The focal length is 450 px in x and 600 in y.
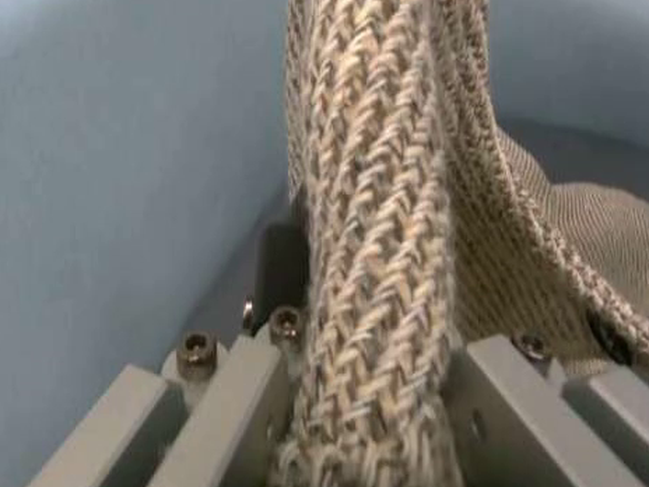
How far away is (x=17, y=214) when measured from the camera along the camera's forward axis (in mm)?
421

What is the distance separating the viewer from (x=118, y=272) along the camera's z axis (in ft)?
1.738

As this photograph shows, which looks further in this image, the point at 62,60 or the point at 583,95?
the point at 583,95

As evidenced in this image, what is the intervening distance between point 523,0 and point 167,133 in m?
0.461

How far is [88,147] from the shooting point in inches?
18.43

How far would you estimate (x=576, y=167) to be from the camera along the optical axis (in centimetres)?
59.7

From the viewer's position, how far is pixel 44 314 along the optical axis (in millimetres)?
463

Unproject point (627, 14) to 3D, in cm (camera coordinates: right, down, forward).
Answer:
(34.6, -19.7, 54.1)

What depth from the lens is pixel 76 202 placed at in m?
0.468

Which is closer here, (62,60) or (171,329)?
(62,60)

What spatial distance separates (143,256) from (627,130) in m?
0.630

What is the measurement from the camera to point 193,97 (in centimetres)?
56.8

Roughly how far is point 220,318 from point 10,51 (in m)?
0.343

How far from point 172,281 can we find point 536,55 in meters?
0.530

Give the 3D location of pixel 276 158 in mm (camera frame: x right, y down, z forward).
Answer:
(-81, -105, 740)

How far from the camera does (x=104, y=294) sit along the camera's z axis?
1.704 feet
